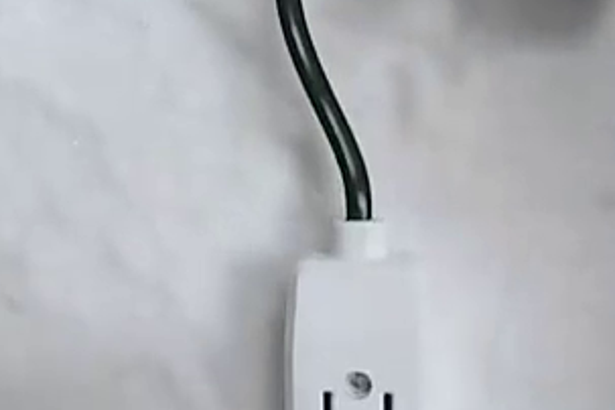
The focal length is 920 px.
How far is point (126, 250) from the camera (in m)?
0.191
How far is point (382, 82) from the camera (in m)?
0.178
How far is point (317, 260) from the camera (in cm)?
18.2
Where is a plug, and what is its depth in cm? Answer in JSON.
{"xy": [356, 323], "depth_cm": 18.1}
